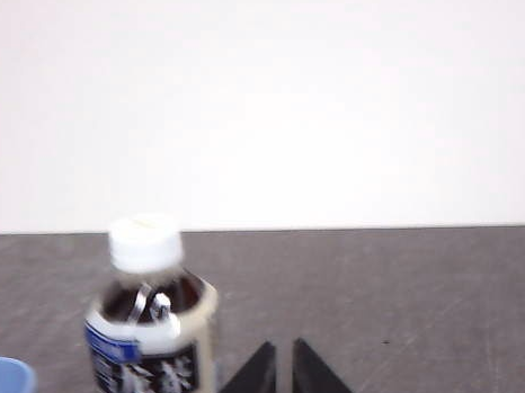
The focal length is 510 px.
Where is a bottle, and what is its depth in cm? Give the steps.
Position in the image: (149, 328)
Endpoints: (87, 338), (212, 338)
Apparent span = 212 - 87 = 125 px
True span ≈ 5.4 cm
Depth = focal length × true span / apparent span = 510 × 5.4 / 125 = 22.0 cm
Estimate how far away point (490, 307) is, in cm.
53.8
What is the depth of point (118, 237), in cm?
22.0
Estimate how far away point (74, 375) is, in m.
0.46
